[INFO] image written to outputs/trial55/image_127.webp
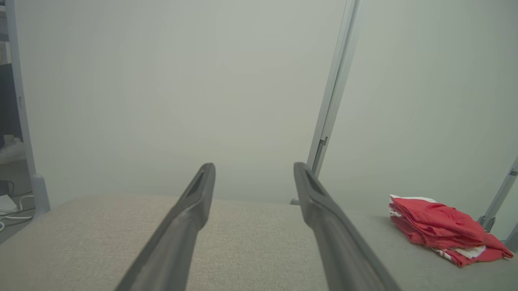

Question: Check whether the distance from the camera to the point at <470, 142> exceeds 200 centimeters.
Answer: No.

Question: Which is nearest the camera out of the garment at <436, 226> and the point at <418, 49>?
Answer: The garment at <436, 226>.

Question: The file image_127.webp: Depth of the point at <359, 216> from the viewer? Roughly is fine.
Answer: 50 centimeters.

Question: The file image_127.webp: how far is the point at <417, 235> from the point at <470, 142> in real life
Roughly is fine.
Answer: 77 centimeters.

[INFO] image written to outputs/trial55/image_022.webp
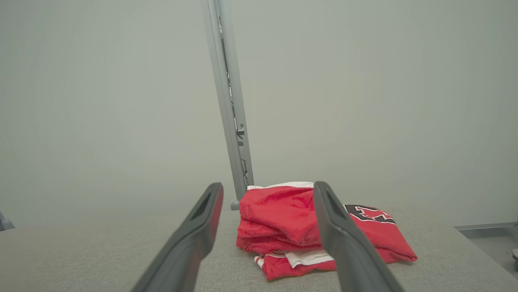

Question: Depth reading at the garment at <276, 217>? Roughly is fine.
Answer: 30 centimeters.

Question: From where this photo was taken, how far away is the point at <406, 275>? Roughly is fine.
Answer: 25 centimeters.

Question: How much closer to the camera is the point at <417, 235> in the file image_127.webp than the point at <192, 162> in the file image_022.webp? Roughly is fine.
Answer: 34 centimeters.

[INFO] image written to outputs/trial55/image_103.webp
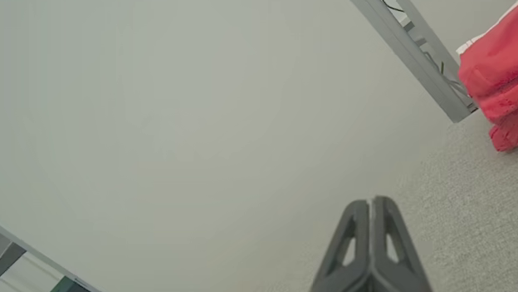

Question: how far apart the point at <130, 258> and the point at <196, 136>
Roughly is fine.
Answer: 40 centimeters.

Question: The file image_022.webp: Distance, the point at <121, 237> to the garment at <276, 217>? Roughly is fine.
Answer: 32 centimeters.

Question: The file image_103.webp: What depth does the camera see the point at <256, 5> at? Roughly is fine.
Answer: 69 centimeters.

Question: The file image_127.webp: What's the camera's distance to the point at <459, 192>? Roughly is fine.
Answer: 90 centimeters.

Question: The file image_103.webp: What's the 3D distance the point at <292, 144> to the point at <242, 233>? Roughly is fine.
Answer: 26 centimeters.

